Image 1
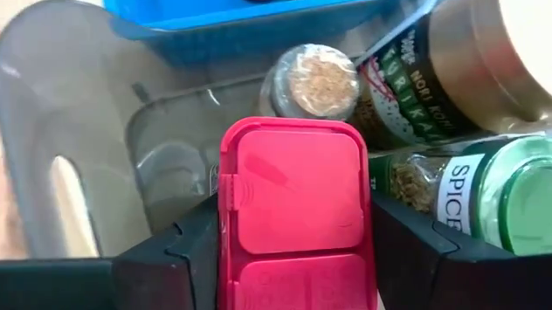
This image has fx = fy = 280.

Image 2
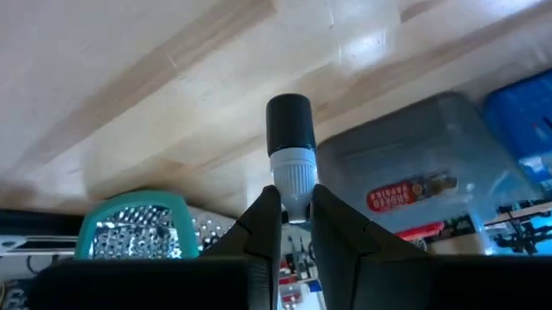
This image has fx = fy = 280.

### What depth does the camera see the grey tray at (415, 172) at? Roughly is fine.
From the viewpoint of this photo, the grey tray at (415, 172) is 19 centimetres away.

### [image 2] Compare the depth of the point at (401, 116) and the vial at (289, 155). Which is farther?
Comparing the vial at (289, 155) and the point at (401, 116), the more distant object is the point at (401, 116).

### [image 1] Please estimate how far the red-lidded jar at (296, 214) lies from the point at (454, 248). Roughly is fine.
The point at (454, 248) lies at a distance from the red-lidded jar at (296, 214) of about 4 centimetres.

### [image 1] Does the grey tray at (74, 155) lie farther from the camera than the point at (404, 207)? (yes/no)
Yes

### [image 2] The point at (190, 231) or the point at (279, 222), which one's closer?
Between the point at (190, 231) and the point at (279, 222), the nearer to the camera turns out to be the point at (279, 222).

